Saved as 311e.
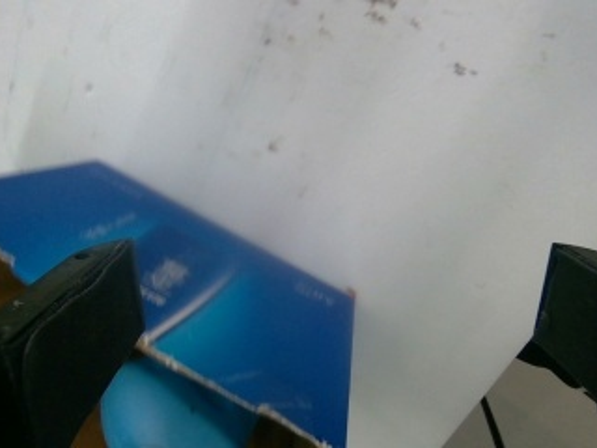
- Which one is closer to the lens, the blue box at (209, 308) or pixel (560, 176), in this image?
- It looks like the blue box at (209, 308) is nearer.
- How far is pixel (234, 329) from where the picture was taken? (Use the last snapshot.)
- 223 millimeters or so.
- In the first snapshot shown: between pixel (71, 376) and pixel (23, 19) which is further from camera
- Pixel (23, 19) lies farther out.
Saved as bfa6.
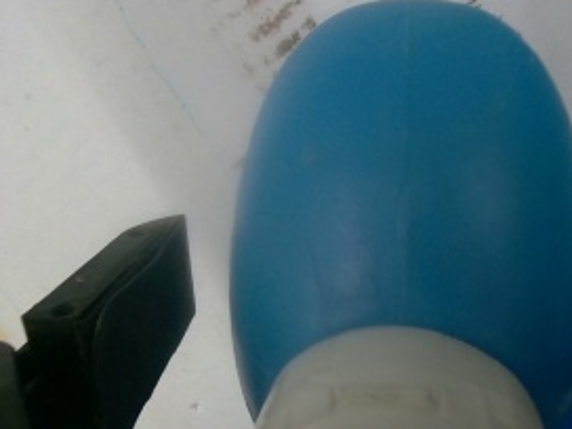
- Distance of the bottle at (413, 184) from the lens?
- 66 millimeters from the camera.
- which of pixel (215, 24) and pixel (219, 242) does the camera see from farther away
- Looks like pixel (219, 242).
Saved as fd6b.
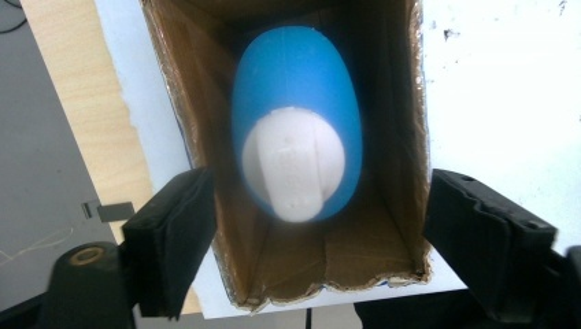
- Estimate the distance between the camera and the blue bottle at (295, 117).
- That's 90 millimeters.
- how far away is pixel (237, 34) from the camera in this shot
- About 227 millimeters.
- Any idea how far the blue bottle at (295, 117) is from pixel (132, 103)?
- Close to 269 millimeters.
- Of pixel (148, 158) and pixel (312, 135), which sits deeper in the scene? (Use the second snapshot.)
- Pixel (148, 158) is deeper.
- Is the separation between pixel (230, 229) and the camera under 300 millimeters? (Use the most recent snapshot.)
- Yes.
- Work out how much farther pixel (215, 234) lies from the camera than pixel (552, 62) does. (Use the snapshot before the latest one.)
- Close to 73 millimeters.
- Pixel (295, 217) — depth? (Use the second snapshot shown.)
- About 70 millimeters.
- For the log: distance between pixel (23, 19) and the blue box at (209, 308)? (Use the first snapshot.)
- Approximately 281 millimeters.
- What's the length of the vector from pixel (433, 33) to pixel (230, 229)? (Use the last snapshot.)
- Straight line: 235 millimeters.
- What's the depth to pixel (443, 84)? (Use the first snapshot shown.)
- 286 millimeters or so.
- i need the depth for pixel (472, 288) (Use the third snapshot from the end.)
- Around 324 millimeters.
